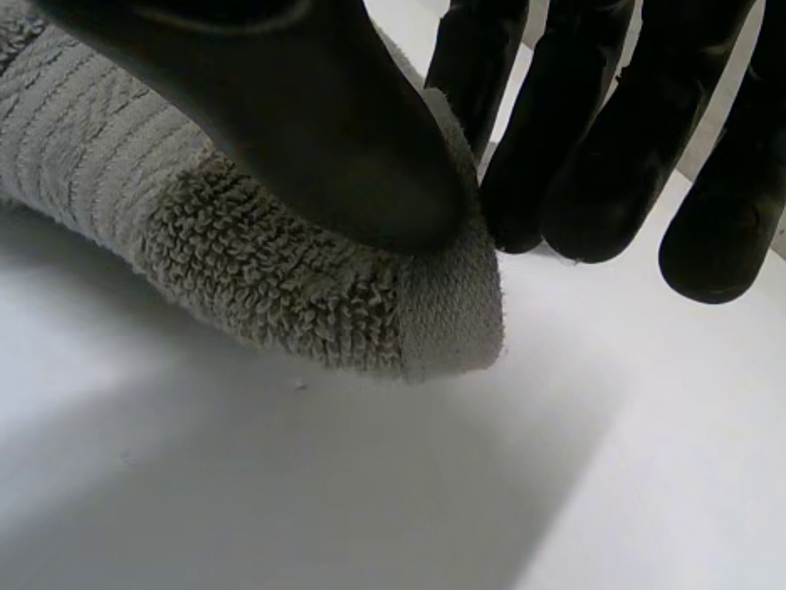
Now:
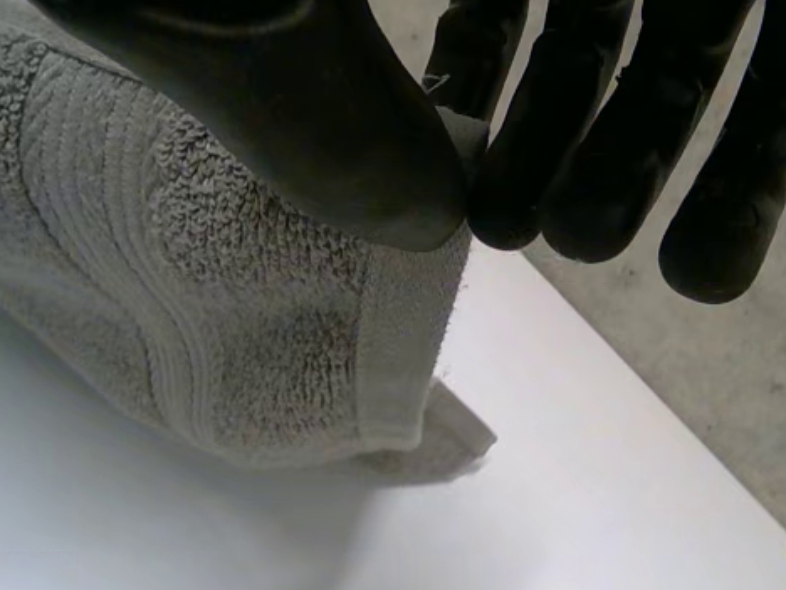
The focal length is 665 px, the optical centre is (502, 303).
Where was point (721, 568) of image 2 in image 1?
out of view
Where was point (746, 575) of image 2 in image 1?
out of view
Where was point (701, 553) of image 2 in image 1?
out of view
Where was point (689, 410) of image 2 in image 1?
hidden
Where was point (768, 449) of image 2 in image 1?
out of view
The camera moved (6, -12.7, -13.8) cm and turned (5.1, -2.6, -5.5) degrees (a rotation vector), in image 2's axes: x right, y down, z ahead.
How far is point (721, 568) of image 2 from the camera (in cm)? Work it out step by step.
In image 1: out of view, so can't triangulate
Depth by eye ≈ 58.0 cm
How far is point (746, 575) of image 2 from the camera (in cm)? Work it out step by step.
In image 1: out of view, so can't triangulate
Depth by eye ≈ 60.1 cm
